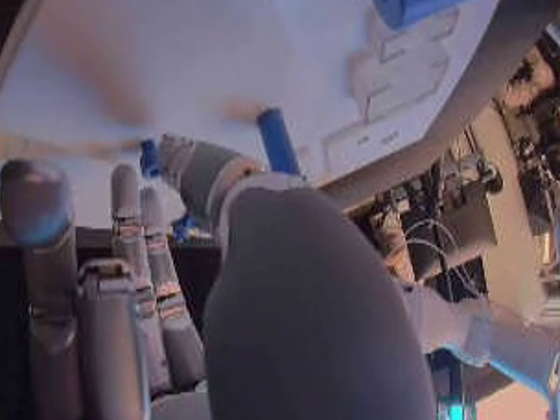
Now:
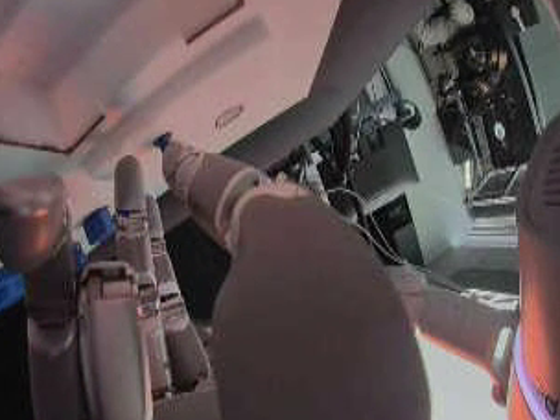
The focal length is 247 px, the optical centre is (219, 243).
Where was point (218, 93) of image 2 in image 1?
[393, 123]
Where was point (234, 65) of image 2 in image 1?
[405, 111]
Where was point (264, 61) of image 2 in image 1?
[414, 112]
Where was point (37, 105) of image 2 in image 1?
[380, 102]
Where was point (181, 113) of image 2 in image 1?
[377, 129]
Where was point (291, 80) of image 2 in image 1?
[419, 125]
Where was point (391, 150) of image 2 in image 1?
[472, 208]
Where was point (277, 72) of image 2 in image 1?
[415, 119]
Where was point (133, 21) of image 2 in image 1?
[411, 89]
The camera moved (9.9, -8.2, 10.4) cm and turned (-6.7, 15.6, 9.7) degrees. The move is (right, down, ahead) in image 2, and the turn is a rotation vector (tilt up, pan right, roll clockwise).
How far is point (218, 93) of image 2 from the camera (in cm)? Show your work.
In image 1: (393, 123)
Lens distortion: too large to triangulate
Depth by eye ≈ 12.9 cm
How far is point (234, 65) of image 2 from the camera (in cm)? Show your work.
In image 1: (405, 111)
Lens distortion: too large to triangulate
Depth by eye ≈ 11.5 cm
